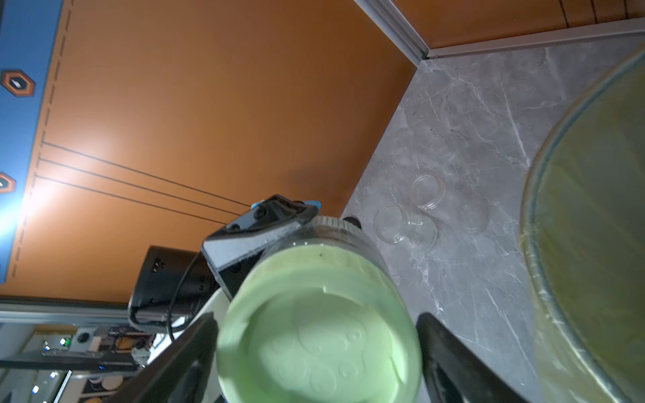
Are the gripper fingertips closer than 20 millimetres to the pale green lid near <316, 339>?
Yes

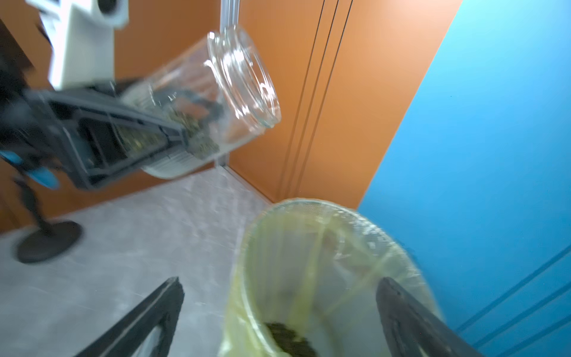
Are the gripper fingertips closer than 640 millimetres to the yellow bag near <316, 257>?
Yes

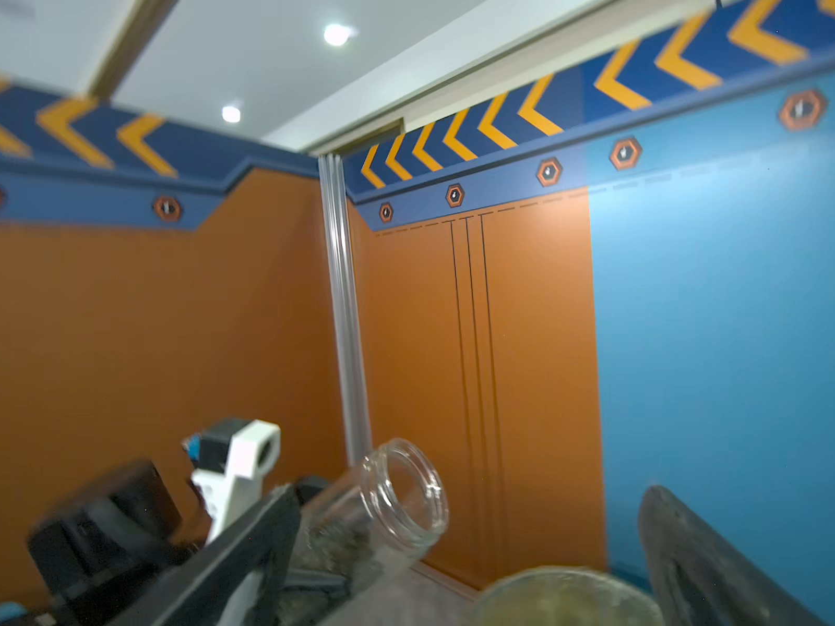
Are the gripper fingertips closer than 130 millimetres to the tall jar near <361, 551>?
No

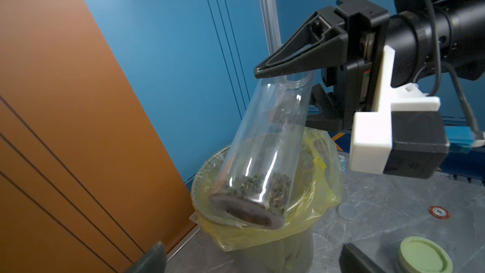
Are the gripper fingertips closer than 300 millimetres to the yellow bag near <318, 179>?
Yes

